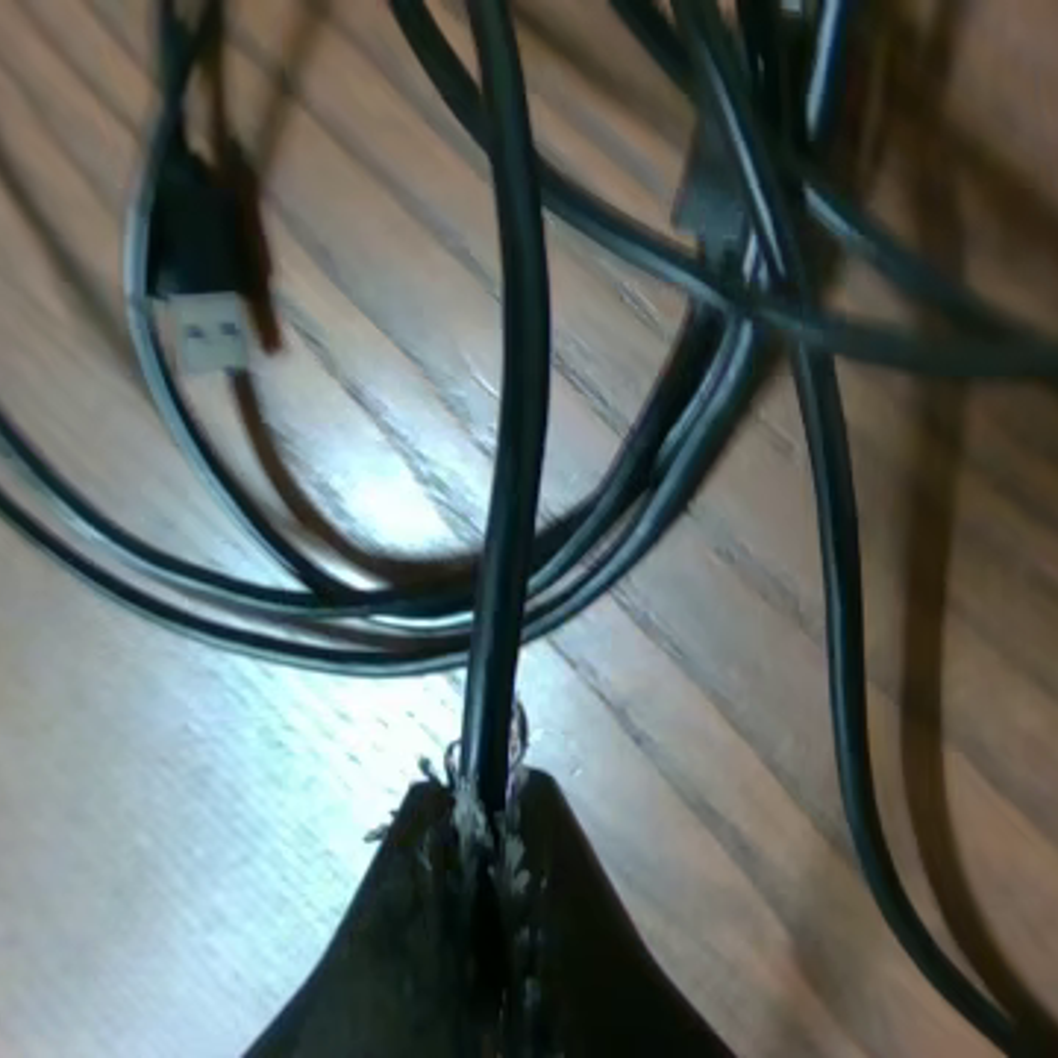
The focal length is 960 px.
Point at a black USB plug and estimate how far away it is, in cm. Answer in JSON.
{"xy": [198, 274], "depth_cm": 15.5}
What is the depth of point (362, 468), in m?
0.16
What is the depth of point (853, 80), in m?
0.12
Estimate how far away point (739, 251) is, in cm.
12.4
